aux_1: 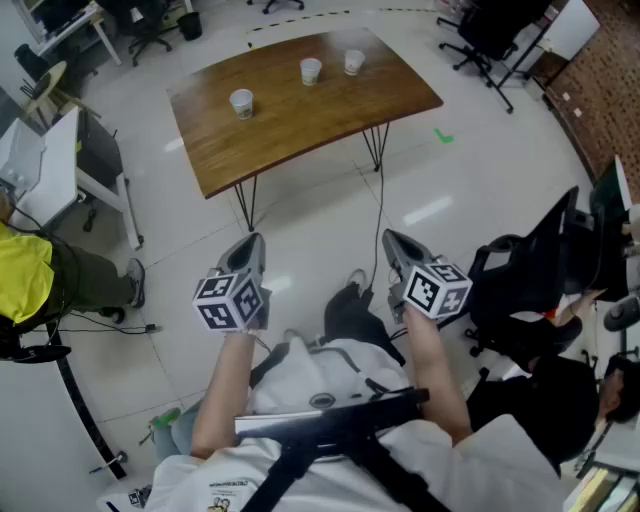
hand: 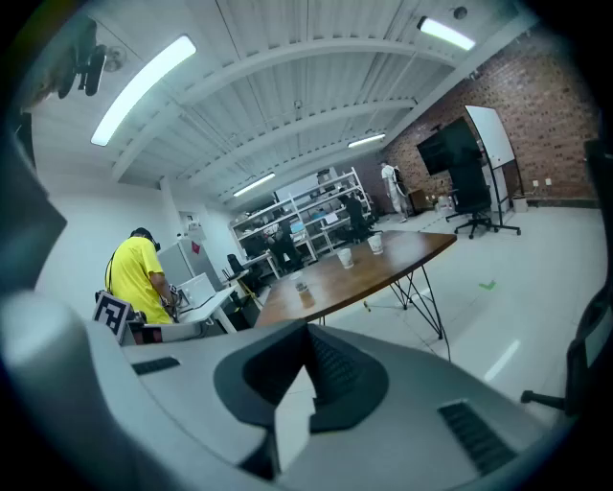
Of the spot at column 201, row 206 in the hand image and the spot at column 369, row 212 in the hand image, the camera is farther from the spot at column 369, row 212 in the hand image.
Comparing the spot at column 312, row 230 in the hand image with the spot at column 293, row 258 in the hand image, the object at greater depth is the spot at column 312, row 230 in the hand image.
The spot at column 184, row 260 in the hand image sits 1.40 metres from the camera.
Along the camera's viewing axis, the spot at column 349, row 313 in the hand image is 1.39 metres out.
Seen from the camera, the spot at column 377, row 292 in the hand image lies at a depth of 1.48 metres.
